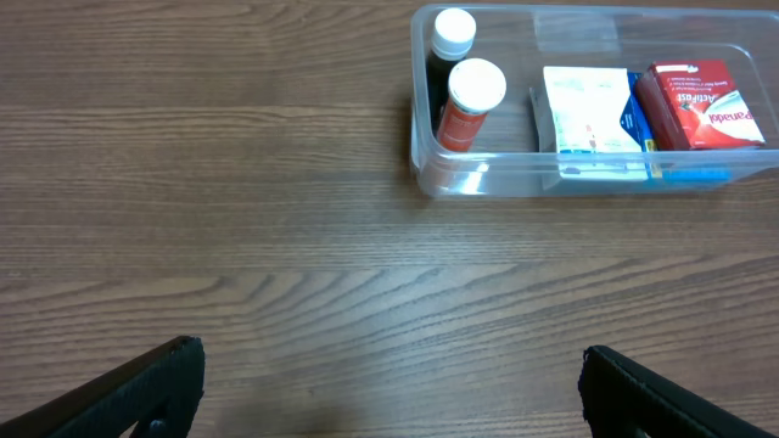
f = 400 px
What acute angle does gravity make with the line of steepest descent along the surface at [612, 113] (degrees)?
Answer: 88 deg
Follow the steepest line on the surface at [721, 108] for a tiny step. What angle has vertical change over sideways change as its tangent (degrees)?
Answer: 2 deg
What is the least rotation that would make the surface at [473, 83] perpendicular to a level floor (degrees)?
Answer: 85 deg
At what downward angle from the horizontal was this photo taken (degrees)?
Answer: 72 deg
